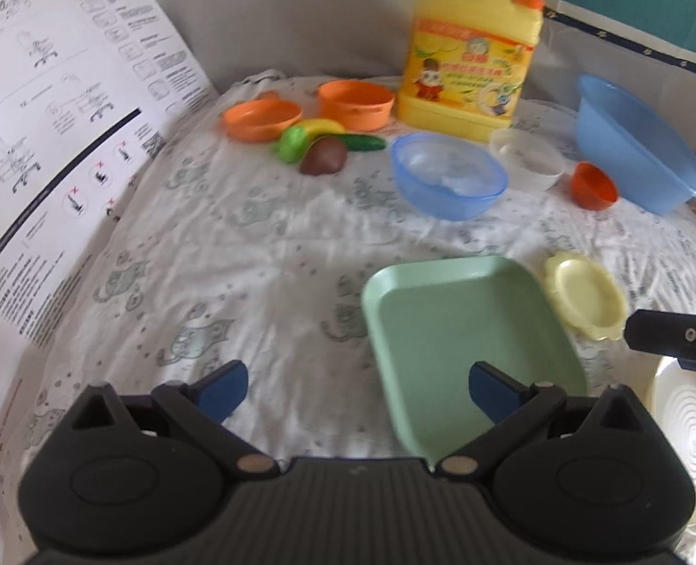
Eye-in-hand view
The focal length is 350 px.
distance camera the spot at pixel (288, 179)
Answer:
315 mm
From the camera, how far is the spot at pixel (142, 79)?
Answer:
372 mm
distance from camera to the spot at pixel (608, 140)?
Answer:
331 mm
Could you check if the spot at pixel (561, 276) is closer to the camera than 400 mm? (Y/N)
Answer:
Y
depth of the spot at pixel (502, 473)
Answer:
54 mm
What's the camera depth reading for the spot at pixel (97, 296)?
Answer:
227 mm
